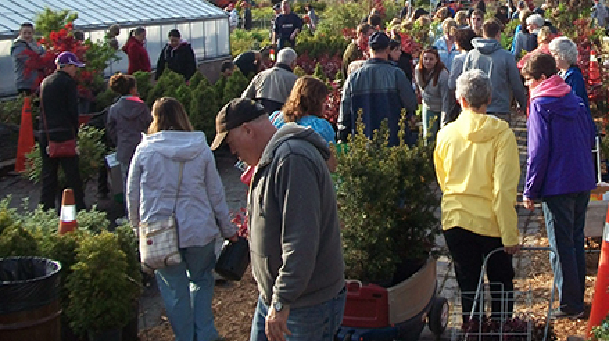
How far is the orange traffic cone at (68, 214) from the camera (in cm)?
591.4
